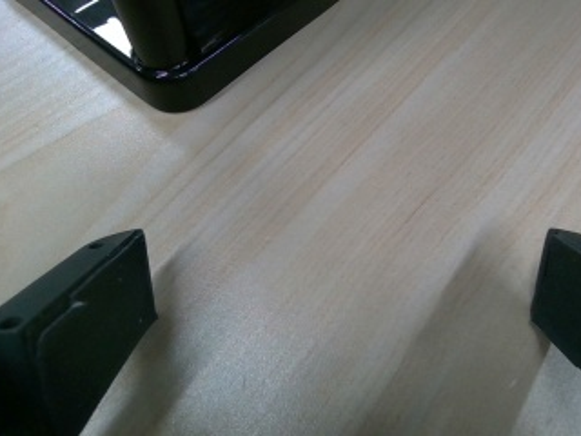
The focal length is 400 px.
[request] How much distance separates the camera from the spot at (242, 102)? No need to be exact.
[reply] 13 cm
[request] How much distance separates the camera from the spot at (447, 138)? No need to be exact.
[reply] 12 cm
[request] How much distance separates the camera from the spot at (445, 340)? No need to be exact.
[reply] 9 cm
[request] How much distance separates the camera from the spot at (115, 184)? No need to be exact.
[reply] 11 cm
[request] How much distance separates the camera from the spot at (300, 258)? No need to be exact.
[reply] 10 cm
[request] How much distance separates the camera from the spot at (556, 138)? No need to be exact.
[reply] 12 cm
